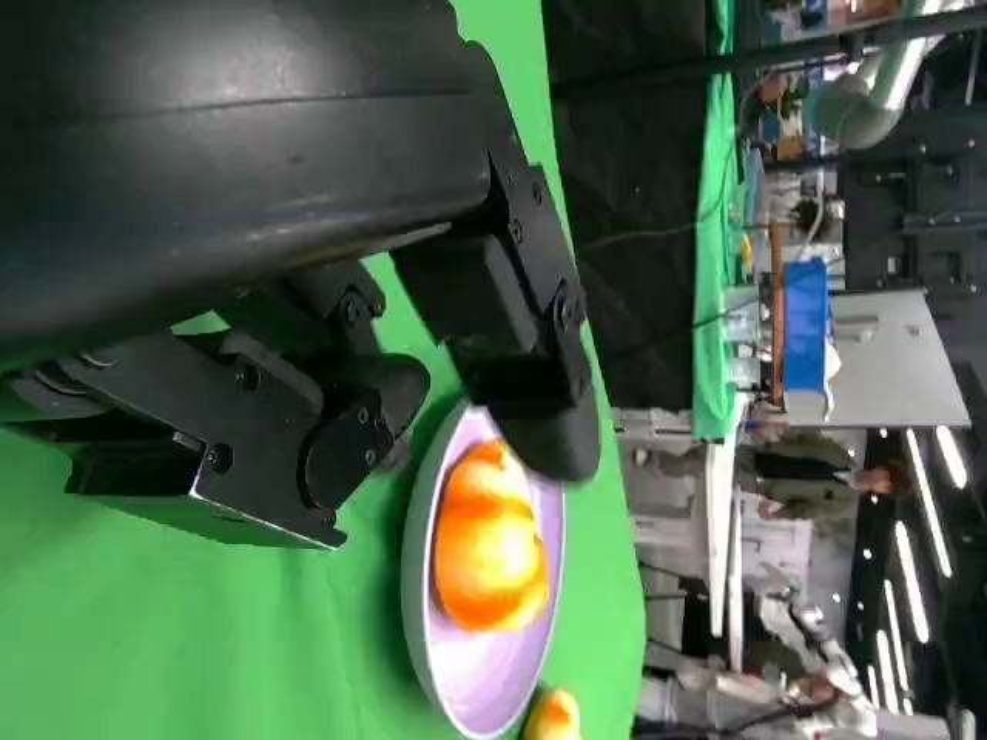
(1) How big is the blue bin seen at <807, 285> along its longest side?
[a] 116 millimetres
[b] 237 millimetres
Solution: b
(2) What's the actual width across the blue bin seen at <807, 285>?
[a] 45 millimetres
[b] 107 millimetres
[c] 69 millimetres
[d] 29 millimetres
Solution: c
(3) The plate seen at <478, 677> or the blue bin seen at <807, 285>: which one is farther away from the camera?
[a] the plate
[b] the blue bin
Solution: b
